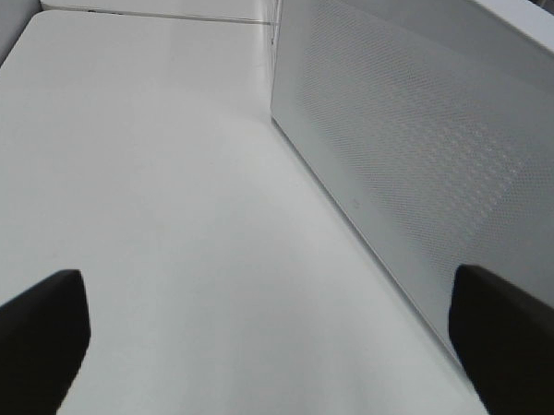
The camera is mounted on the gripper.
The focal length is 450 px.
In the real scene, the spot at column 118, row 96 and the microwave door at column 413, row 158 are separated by 370 millimetres, point to point.
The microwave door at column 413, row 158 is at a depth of 329 millimetres.
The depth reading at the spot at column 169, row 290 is 384 millimetres.
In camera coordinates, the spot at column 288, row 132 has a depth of 502 millimetres.
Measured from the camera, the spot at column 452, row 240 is 321 millimetres away.
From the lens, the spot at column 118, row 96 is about 541 millimetres away.
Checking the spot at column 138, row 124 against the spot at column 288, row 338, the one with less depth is the spot at column 288, row 338.
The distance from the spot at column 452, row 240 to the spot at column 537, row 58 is 138 millimetres.
